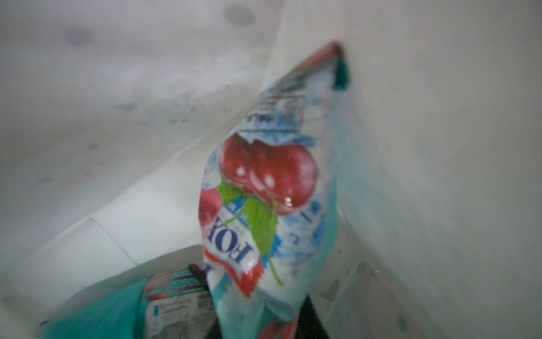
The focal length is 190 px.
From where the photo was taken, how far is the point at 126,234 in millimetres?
151

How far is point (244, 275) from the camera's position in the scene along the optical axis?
0.066m

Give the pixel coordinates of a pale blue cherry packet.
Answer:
(273, 191)

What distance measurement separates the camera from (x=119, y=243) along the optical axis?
0.152 metres
